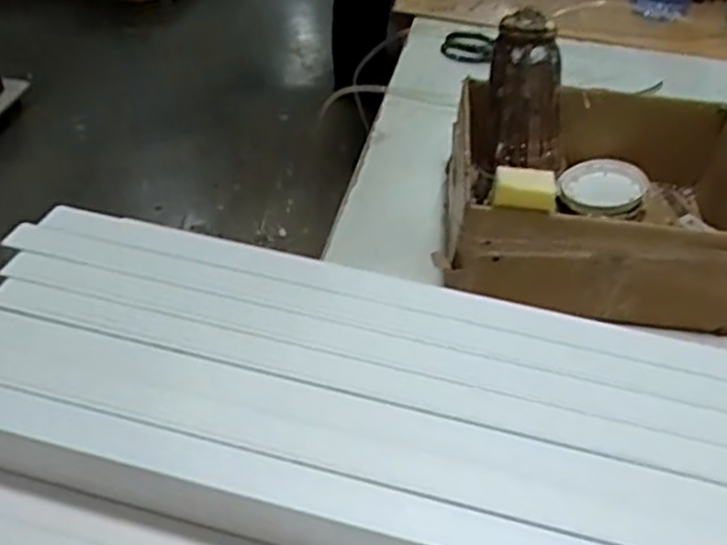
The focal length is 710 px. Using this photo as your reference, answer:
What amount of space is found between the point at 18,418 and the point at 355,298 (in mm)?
209

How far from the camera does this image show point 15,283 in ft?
1.56

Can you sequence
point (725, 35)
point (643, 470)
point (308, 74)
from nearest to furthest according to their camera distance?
point (643, 470) → point (725, 35) → point (308, 74)

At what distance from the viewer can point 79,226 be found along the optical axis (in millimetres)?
523

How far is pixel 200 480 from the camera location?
0.38 m

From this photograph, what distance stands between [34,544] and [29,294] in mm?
158

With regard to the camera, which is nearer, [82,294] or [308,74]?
[82,294]

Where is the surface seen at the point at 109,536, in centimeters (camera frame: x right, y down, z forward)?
(-14.1, 14.7, 40.0)

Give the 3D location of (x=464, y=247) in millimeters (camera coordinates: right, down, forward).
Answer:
(95, -24, 666)

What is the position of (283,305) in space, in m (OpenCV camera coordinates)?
(-0.053, 0.021, 0.472)

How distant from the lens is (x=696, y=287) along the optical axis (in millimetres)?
663

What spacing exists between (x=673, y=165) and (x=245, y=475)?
686mm

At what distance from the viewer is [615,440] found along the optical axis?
40.3cm

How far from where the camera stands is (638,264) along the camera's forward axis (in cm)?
65.7

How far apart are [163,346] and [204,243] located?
0.10m

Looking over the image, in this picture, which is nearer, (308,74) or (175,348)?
(175,348)

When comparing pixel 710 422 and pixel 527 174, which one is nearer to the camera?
pixel 710 422

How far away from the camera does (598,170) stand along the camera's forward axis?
85.1 cm

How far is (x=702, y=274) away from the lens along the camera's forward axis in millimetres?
653

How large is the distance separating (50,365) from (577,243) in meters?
0.45

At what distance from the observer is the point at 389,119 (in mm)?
977

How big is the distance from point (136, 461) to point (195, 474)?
0.03m

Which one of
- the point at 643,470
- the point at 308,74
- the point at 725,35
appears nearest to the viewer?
the point at 643,470
